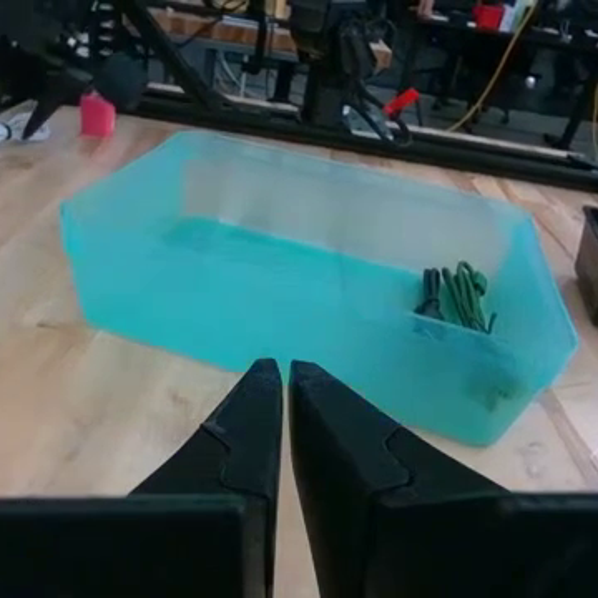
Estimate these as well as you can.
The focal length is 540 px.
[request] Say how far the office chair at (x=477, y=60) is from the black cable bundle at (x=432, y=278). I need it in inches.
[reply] 149
